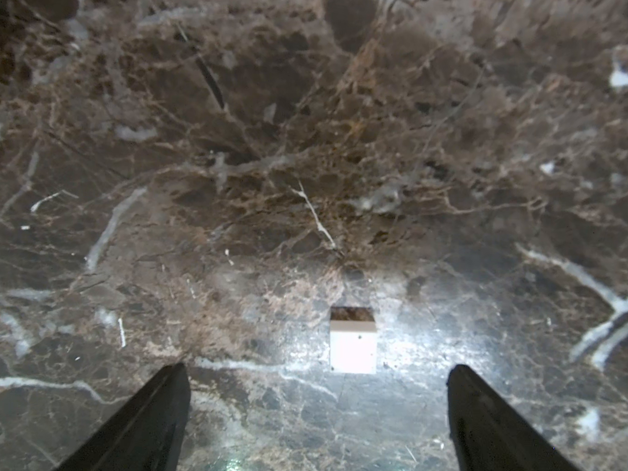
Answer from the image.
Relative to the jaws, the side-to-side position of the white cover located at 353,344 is 14 mm to the right.
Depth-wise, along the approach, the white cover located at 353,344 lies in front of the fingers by 18 mm.
